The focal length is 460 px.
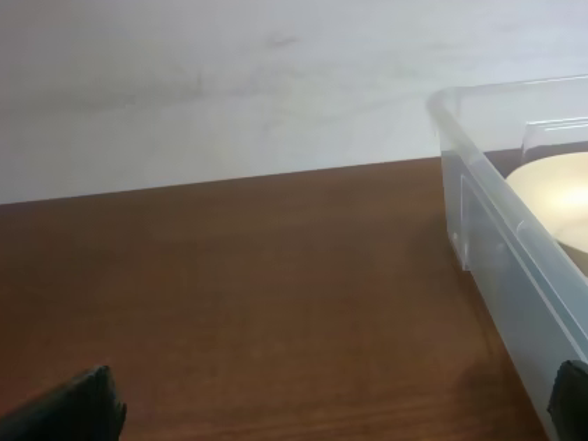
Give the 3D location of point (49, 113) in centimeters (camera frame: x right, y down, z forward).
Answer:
(-31.6, -13.9, 62.4)

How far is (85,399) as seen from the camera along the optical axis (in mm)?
87

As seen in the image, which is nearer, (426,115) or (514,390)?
(514,390)

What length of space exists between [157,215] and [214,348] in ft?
0.889

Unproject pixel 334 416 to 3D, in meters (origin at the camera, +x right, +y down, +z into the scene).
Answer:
(0.026, 0.124, 0.283)

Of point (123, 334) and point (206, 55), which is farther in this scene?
point (206, 55)

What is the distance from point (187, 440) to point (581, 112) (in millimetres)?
415

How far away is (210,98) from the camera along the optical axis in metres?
0.600

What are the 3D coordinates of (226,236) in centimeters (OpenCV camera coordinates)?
(-7.2, 1.8, 50.8)

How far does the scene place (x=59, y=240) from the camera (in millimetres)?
561

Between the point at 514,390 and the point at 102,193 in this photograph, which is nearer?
the point at 514,390

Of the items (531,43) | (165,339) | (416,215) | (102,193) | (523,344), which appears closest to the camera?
(523,344)

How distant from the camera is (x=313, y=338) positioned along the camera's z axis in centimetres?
34.7

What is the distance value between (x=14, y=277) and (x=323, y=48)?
43.1 centimetres

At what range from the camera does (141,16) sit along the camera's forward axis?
1.845 feet

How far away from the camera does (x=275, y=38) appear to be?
561mm

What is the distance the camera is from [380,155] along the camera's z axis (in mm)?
615

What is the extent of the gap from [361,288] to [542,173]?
0.186 metres

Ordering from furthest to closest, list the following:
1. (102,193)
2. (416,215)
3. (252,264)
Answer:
(102,193), (416,215), (252,264)

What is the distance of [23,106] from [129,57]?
0.160 metres

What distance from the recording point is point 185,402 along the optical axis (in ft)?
1.033

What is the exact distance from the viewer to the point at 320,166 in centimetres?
62.9

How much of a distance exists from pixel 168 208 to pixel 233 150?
0.117 meters
